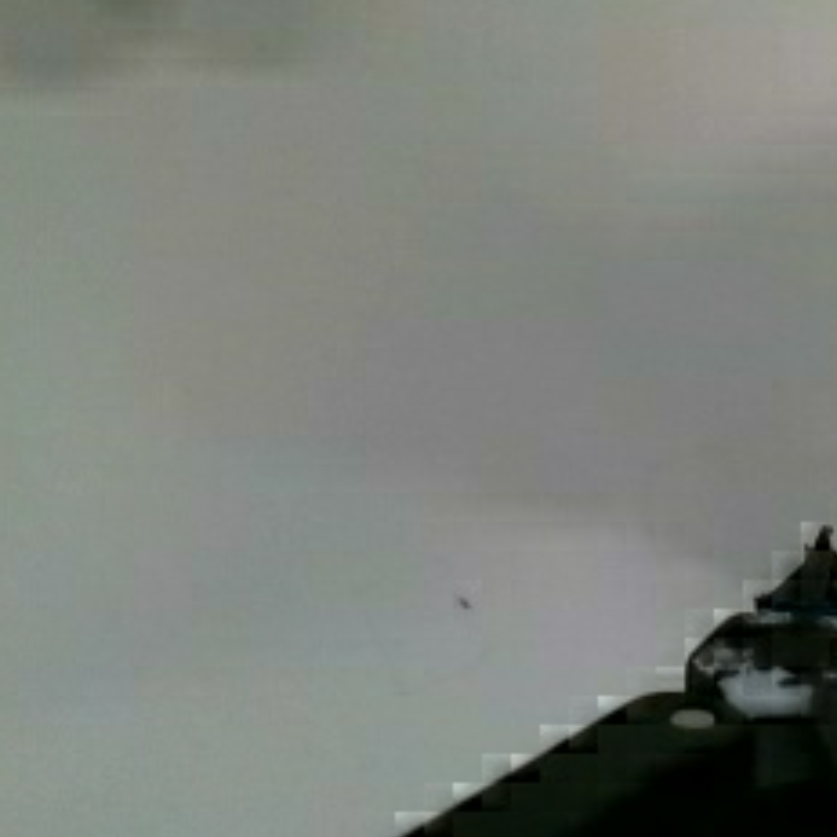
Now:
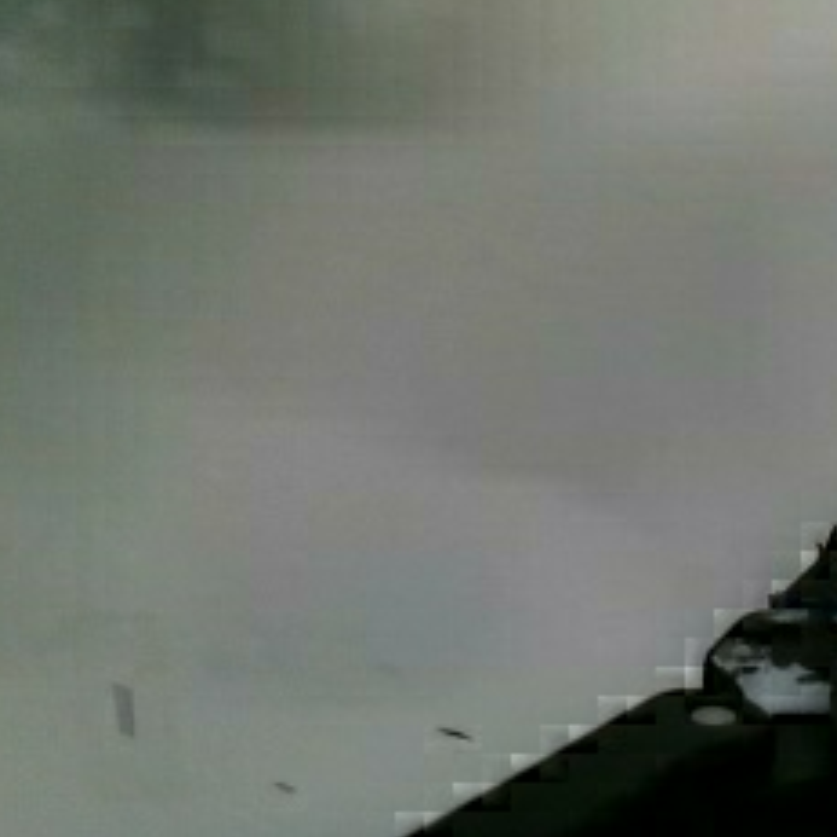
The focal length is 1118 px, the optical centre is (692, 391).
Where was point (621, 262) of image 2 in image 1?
out of view
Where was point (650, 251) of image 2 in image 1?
out of view
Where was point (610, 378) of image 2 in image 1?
out of view
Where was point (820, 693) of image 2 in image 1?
on the gripper
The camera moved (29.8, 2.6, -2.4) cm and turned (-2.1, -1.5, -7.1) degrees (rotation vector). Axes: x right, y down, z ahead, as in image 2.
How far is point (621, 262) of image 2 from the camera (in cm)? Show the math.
Same point in image 1: out of view, so can't triangulate
Estimated depth ~ 19.4 cm
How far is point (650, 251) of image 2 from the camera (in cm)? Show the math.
Same point in image 1: out of view, so can't triangulate
Estimated depth ~ 19.5 cm
